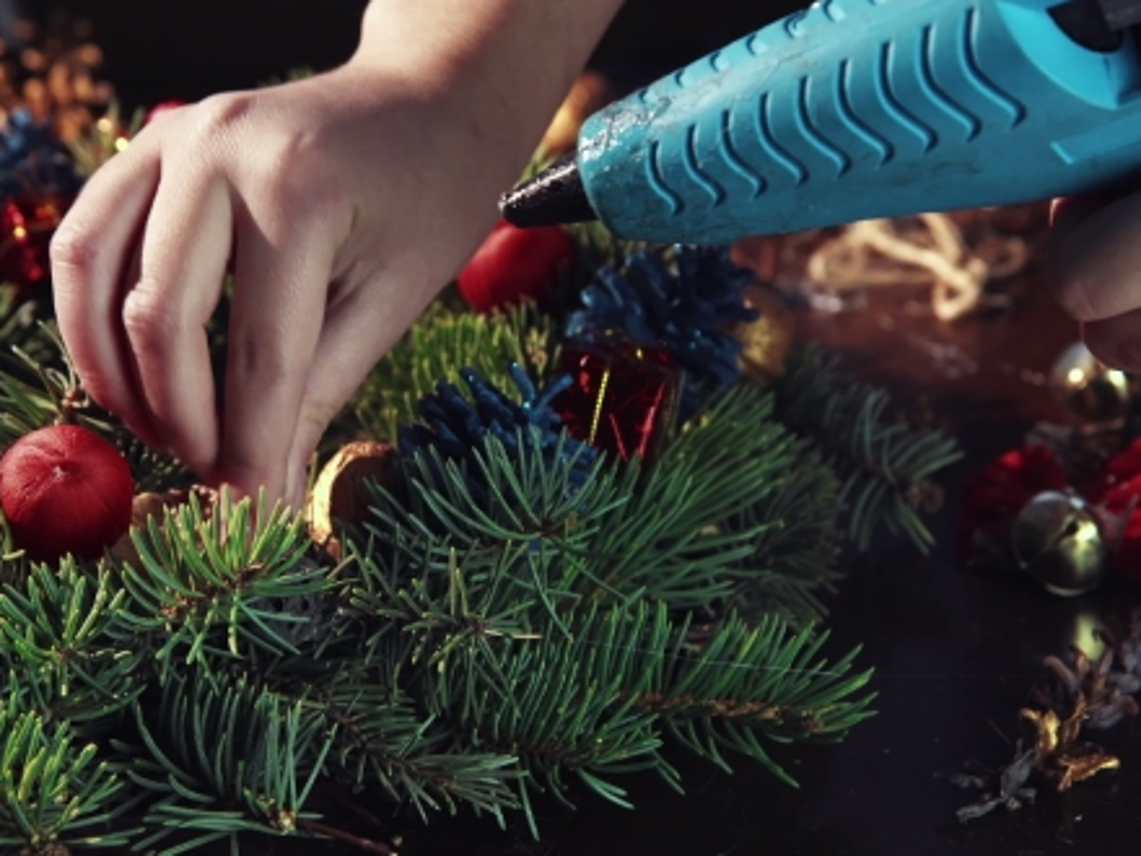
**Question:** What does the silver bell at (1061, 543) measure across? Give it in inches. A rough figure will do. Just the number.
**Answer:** 1

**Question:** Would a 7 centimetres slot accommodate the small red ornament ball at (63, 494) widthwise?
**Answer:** Yes

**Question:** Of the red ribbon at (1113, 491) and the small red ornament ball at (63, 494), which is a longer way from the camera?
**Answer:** red ribbon

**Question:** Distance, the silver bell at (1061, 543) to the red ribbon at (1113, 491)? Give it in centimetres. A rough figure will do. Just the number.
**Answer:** 5

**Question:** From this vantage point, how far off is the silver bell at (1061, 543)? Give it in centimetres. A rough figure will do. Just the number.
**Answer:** 68

